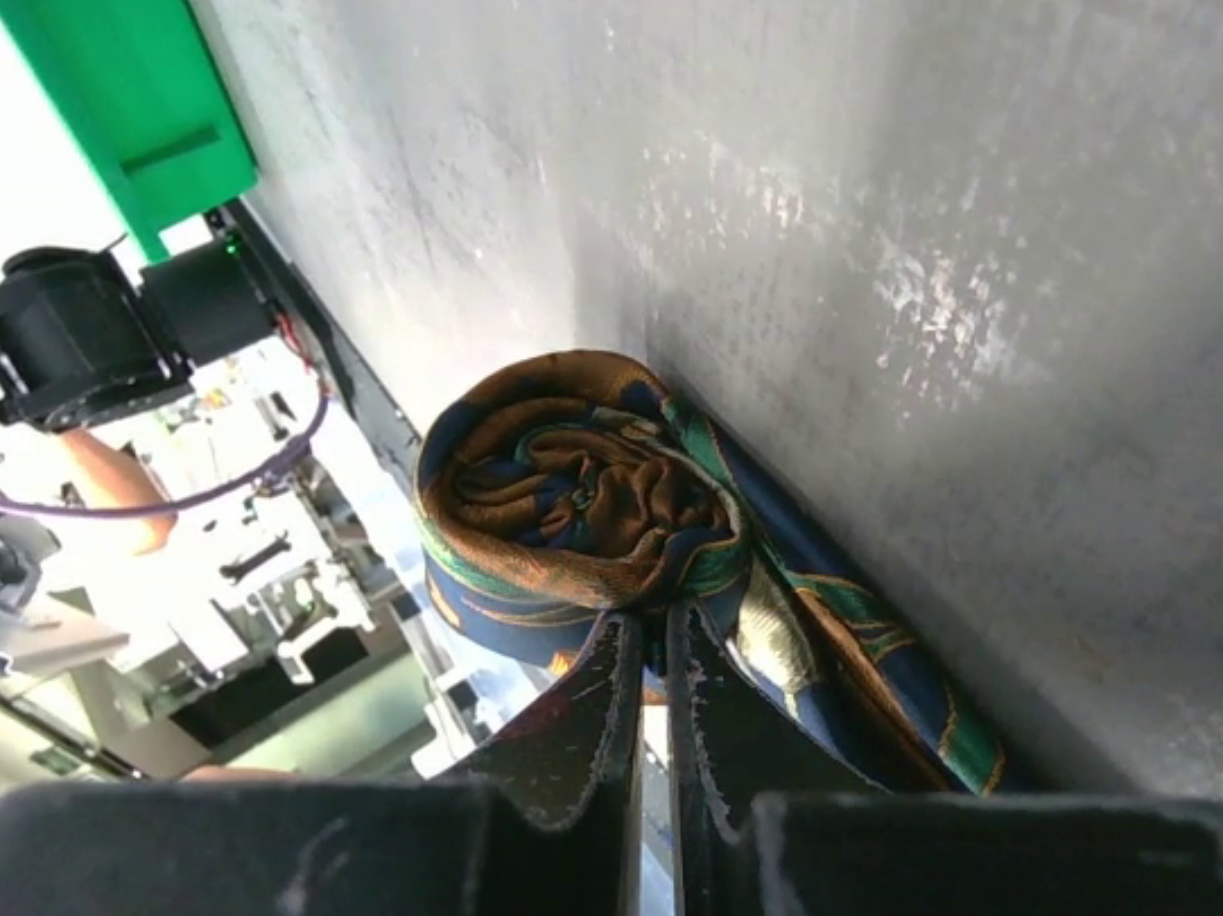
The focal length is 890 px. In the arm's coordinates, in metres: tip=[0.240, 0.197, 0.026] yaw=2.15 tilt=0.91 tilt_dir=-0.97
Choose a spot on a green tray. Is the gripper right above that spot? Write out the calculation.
Green tray: pixel (93, 14)
Where the gripper would land: (742, 559)
Gap right in the image: about -0.336 m
Gap up in the image: about -0.015 m (as if seen from straight overhead; perspective puts the point's pixel above the landing spot)
Image right, in the arm's axes = (cos(yaw), sin(yaw)) = (cos(2.15), sin(2.15)) = (-0.547, 0.837)
Image up, in the arm's axes = (-sin(yaw), cos(yaw)) = (-0.837, -0.547)
Move = gap right * image right + gap up * image up = -0.336 * (-0.547, 0.837) + (-0.015) * (-0.837, -0.547) = (0.196, -0.273) m
Target = tip + move = (0.240, 0.197) + (0.196, -0.273) = (0.436, -0.076) m
Length of the move = sqrt(0.196^2 + (-0.273)^2) = 0.336 m
Lined up (within 0.02 m)? 0.336 >= 0.02, so no
